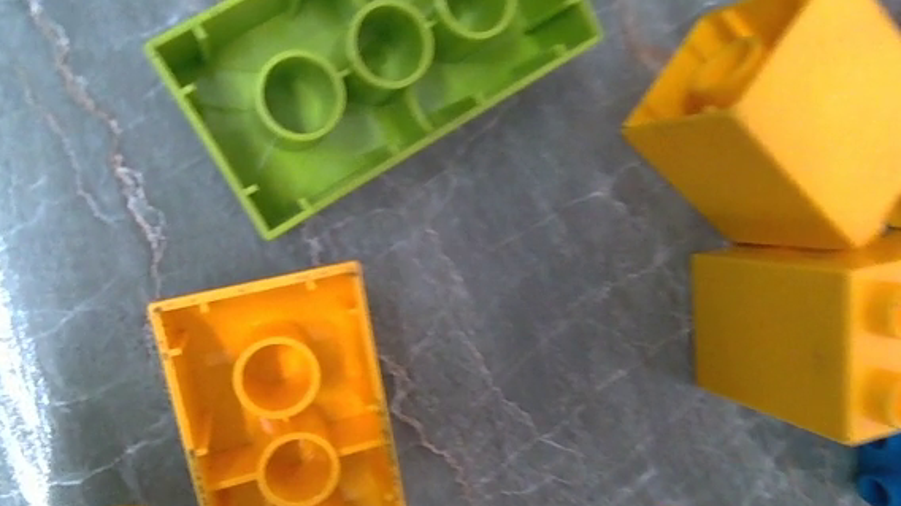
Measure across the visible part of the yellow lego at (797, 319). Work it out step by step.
Real size ≈ 3.3 cm
Edges: (797, 251), (797, 424)
Apparent size = 424 - 251 = 173 px
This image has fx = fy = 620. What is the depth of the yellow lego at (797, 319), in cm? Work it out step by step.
Distance = focal length · real size / apparent size = 620 · 3.3 / 173 = 11.8 cm
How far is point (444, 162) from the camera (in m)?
0.12
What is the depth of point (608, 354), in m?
0.14
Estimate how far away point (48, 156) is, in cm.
10.2
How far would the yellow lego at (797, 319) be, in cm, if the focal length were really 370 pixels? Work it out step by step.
Distance = focal length · real size / apparent size = 370 · 3.3 / 173 = 7.1 cm
